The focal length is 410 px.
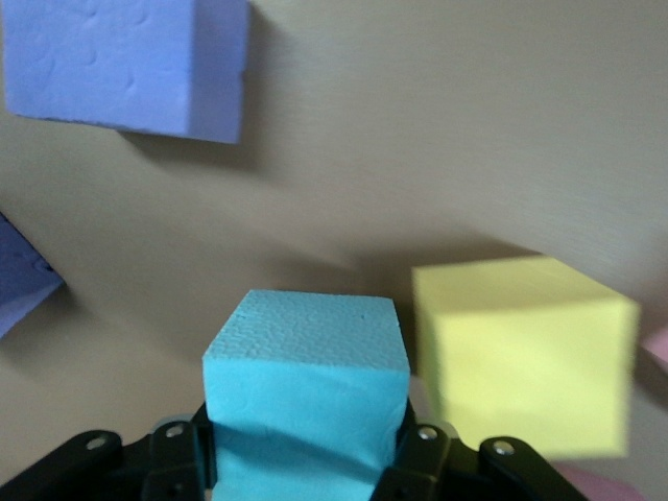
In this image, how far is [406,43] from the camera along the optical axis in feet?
0.557

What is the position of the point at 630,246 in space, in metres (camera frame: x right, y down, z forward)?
(0.138, -0.004, 0.188)

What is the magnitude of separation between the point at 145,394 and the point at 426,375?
14.9 centimetres

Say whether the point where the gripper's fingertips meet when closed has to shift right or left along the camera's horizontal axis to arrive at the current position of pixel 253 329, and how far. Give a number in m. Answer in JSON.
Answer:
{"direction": "left", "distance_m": 0.018}

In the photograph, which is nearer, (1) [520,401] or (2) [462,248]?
(1) [520,401]

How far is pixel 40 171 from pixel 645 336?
303 millimetres

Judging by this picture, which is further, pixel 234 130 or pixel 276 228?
pixel 276 228

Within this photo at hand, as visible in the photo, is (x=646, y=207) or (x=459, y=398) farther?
(x=646, y=207)

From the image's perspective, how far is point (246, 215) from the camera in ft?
0.624

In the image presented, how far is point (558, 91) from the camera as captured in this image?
0.172m

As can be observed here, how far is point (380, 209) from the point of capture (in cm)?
18.7

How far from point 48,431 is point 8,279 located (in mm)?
102

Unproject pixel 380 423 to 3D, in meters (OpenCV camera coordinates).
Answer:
(0.013, 0.050, 0.120)

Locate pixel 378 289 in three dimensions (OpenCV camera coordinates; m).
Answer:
(0.020, 0.017, 0.197)

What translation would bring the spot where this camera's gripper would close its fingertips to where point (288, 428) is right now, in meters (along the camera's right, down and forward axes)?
(-0.004, -0.010, -0.042)

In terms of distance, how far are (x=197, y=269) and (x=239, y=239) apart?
26 mm

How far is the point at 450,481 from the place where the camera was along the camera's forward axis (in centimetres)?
10.4

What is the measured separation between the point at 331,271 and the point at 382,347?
71 mm

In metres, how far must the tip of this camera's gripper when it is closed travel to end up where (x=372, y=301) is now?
0.050

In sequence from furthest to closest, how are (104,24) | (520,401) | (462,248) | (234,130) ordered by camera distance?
(462,248) → (234,130) → (520,401) → (104,24)

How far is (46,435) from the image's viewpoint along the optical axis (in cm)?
22.5

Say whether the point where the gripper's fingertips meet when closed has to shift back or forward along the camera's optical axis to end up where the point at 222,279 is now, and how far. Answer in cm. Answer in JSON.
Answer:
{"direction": "forward", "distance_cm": 3.4}

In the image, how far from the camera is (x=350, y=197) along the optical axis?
0.187 m

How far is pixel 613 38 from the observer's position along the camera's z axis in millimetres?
166

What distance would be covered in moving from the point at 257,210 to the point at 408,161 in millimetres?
73

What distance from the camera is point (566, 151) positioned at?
0.178m

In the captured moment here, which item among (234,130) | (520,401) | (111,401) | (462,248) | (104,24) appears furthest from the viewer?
(111,401)
